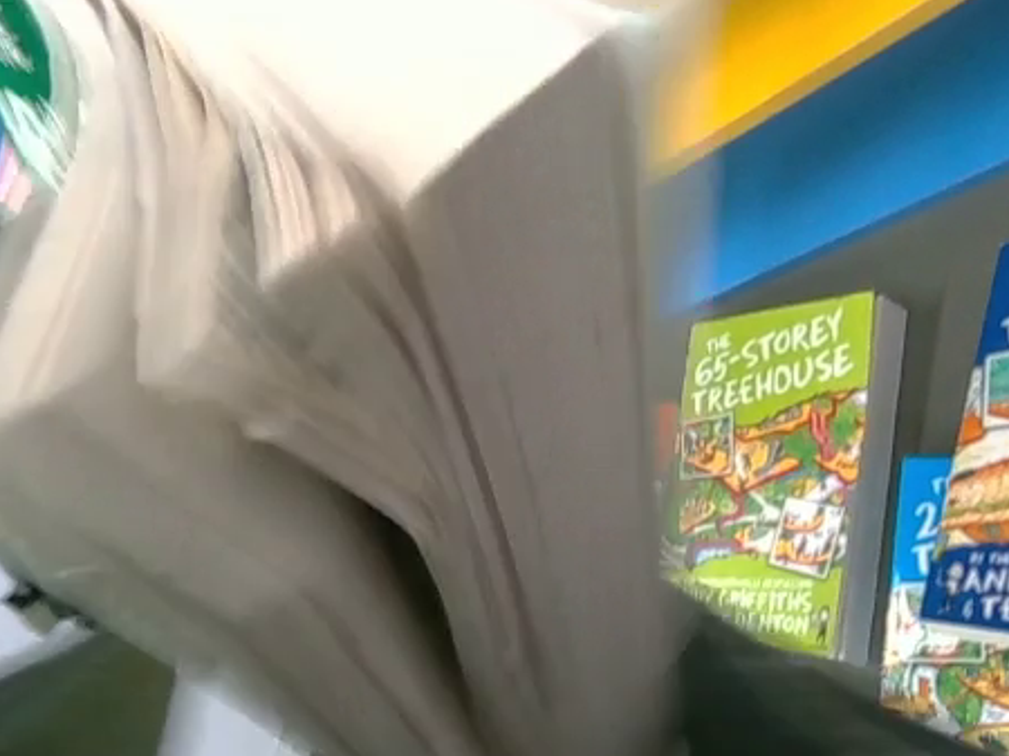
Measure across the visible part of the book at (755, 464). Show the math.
Actual span ≈ 12.6 cm
Opposite edges: (681, 457), (886, 479)
Span in pixels = √((886 − 681)² + (479 − 457)²) = 206 px
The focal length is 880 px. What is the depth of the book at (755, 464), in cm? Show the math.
Depth = focal length × actual span / span in pixels = 880 × 12.6 / 206 = 53.8 cm
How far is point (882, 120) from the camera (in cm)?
51.4
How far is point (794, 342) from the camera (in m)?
0.51
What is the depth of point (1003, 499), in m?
0.39
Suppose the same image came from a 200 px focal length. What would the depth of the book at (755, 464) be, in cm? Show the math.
Depth = focal length × actual span / span in pixels = 200 × 12.6 / 206 = 12.2 cm
